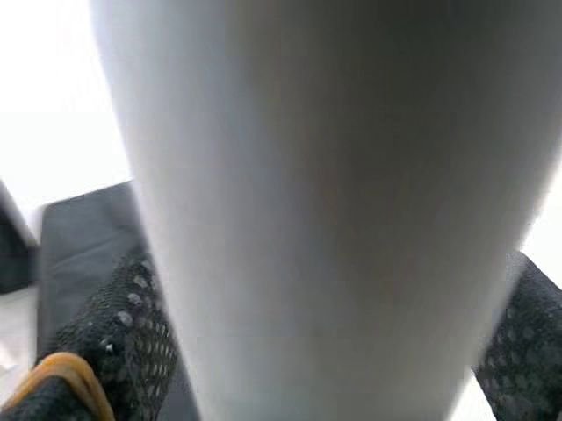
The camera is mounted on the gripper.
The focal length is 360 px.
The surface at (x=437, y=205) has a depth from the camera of 0.046 metres.
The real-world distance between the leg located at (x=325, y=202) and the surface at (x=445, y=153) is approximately 0.016 metres.
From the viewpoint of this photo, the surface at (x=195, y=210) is 0.053 metres away.
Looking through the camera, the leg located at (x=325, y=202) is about 0.046 metres away.
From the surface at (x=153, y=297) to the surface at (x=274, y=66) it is 0.047 metres.
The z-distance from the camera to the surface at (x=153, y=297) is 0.065 metres.
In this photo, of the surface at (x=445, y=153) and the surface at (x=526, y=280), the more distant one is the surface at (x=526, y=280).
